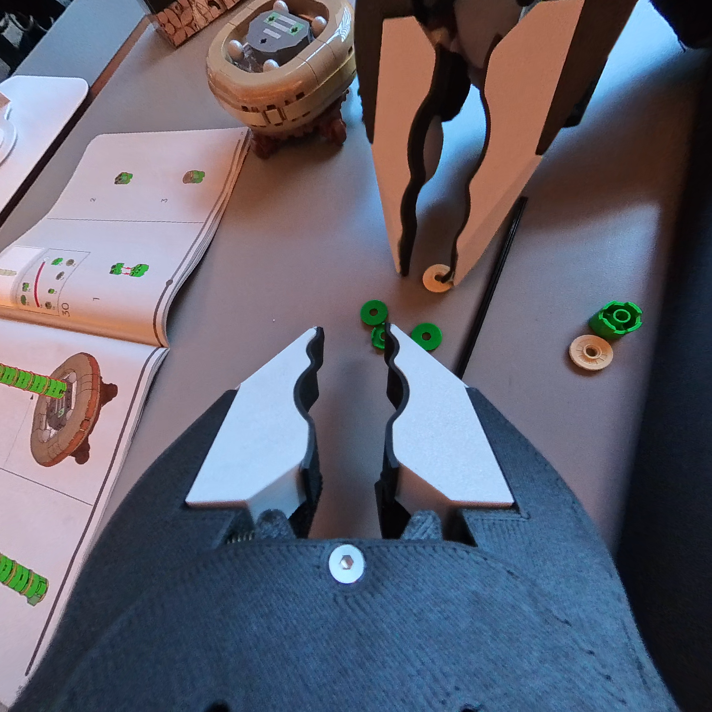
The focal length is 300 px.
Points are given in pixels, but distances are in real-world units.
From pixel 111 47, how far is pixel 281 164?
314 mm

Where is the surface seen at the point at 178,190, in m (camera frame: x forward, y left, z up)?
(0.240, 0.142, 0.133)

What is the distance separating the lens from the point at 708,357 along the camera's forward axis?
0.12 m

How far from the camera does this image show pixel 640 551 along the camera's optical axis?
111 millimetres

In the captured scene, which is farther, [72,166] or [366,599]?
[72,166]

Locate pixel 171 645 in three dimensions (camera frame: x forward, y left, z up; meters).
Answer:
(0.042, 0.026, -0.041)

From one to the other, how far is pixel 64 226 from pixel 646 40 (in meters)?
0.44

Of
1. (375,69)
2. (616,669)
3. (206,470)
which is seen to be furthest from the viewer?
(375,69)

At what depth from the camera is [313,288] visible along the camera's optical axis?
7.39 inches

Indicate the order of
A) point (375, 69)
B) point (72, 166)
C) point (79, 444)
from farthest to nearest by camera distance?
point (72, 166) → point (79, 444) → point (375, 69)

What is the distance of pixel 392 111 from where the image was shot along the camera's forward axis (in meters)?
0.13

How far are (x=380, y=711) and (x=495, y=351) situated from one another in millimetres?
144

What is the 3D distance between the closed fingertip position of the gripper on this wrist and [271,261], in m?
0.09

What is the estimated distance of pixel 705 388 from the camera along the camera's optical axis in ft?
0.38

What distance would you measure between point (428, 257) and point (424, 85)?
0.255 ft

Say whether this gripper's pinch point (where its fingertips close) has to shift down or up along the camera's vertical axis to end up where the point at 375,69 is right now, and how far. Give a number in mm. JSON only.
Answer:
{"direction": "up", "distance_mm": 107}

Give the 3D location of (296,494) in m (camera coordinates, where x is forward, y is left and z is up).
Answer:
(0.072, 0.014, -0.033)

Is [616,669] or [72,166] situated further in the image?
[72,166]

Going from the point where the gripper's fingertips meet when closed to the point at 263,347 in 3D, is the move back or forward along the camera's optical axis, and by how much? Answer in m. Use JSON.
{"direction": "forward", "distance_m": 0.030}

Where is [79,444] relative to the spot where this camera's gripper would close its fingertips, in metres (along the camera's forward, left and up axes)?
(0.034, 0.172, -0.069)

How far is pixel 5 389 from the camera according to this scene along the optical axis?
8.30 inches

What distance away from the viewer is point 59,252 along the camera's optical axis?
23.0cm

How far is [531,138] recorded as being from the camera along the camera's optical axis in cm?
11.3

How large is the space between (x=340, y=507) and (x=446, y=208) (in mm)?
182

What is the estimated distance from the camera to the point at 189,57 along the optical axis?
294 mm

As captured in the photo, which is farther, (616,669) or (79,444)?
(79,444)

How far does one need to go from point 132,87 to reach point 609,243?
0.44 meters
